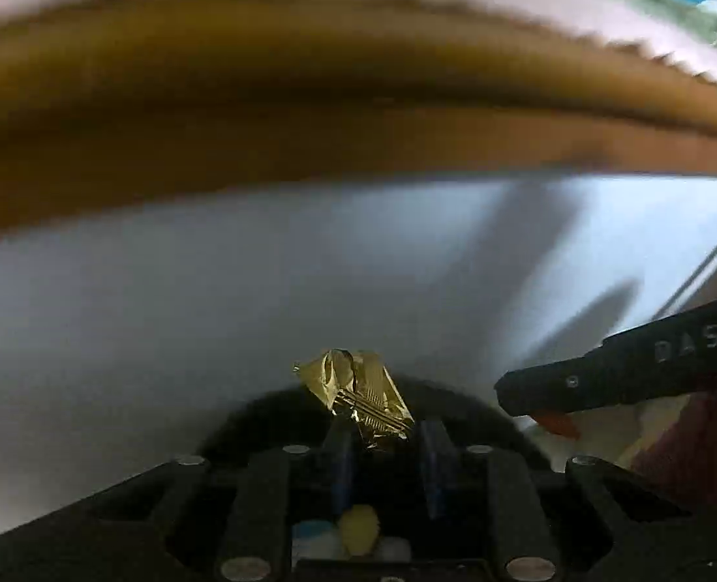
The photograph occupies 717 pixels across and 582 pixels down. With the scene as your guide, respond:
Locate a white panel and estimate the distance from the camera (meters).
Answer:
(198,304), 0.215 meters

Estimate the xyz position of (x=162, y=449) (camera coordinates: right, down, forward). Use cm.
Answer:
(-13.3, 10.5, 29.9)

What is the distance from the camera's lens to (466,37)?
0.404ft

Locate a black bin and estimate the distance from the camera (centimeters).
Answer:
(258, 414), 29.3 centimeters

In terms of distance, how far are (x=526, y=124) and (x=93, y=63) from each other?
0.156m

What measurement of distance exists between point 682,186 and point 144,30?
0.407 m

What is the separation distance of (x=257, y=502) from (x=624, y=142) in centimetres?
23.4

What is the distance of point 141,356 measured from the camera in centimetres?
22.4

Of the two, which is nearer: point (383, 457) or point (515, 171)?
point (383, 457)

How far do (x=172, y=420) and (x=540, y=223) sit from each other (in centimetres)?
25.7

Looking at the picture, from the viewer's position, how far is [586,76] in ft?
0.491

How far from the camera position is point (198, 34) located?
9.4 centimetres

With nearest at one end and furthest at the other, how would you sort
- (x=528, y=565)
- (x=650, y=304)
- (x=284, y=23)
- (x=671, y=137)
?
1. (x=528, y=565)
2. (x=284, y=23)
3. (x=671, y=137)
4. (x=650, y=304)

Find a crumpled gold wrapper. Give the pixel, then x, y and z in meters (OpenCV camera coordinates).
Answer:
[358, 398], at (0.000, 0.033, 0.150)

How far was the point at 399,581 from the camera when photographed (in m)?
0.060

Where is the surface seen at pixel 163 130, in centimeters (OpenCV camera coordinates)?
(-5.3, -4.3, 11.9)

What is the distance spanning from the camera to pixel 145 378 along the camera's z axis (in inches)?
9.35

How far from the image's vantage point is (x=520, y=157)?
19.5cm

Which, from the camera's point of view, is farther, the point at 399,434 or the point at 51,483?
the point at 51,483

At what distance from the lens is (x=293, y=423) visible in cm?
29.9
